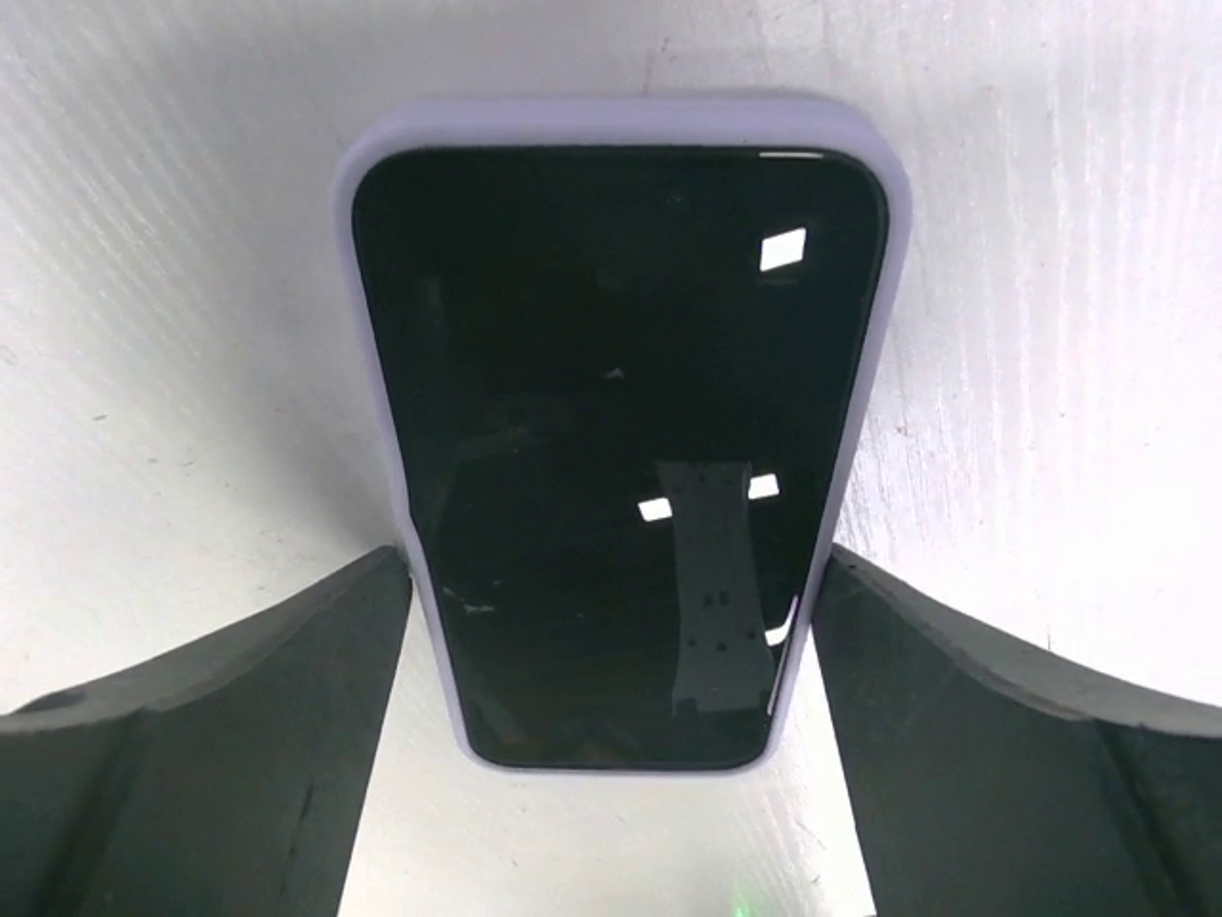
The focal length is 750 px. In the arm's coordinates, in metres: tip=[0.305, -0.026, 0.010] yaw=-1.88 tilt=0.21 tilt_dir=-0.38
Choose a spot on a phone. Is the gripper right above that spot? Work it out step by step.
Phone: at (625, 300)
Where the gripper would land: (606, 556)
Gap right in the image ≈ 0.002 m
Gap up in the image ≈ 0.062 m
Image right, in the arm's axes = (cos(yaw), sin(yaw)) = (cos(-1.88), sin(-1.88)) = (-0.304, -0.953)
Image up, in the arm's axes = (-sin(yaw), cos(yaw)) = (0.953, -0.304)
Move = gap right × image right + gap up × image up = 0.002 × (-0.304, -0.953) + 0.062 × (0.953, -0.304) = (0.058, -0.021) m
Goal = tip + move = (0.305, -0.026) + (0.058, -0.021) = (0.363, -0.047) m
Distance to move = √(0.058² + (-0.021)²) = 0.062 m
Lined up (within 0.02 m)? 0.062 ≥ 0.02, so no
